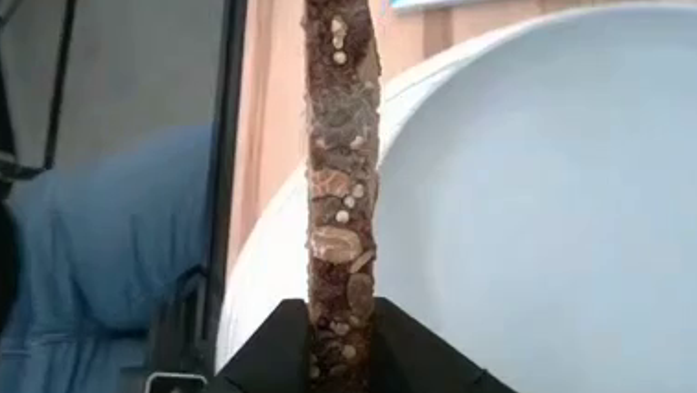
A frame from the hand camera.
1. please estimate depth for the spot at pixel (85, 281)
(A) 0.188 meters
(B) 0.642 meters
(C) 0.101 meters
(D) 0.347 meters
B
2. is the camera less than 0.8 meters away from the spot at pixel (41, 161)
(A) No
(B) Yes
A
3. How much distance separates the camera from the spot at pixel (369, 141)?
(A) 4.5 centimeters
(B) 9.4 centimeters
B
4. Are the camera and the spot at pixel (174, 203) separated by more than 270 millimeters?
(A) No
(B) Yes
B
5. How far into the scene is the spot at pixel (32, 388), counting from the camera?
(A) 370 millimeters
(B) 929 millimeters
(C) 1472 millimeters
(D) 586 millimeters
D
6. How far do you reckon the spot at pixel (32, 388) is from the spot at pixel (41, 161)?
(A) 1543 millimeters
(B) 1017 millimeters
A
